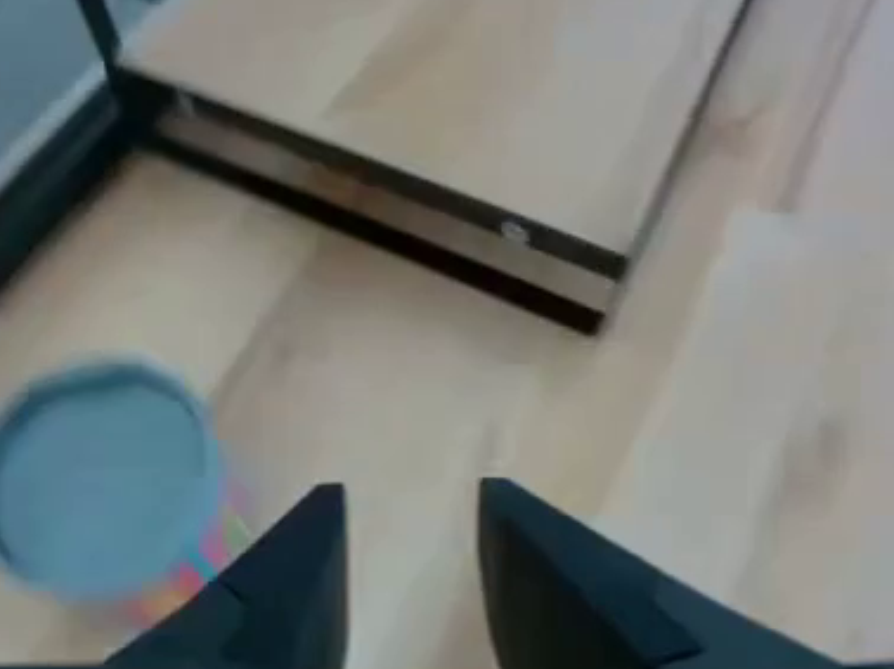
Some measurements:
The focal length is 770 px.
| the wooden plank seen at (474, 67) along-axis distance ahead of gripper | 0.194 m. |
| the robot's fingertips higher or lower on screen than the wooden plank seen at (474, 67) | Lower. |
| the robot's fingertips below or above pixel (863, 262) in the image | Below. |
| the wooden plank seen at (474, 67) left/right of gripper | Right. |
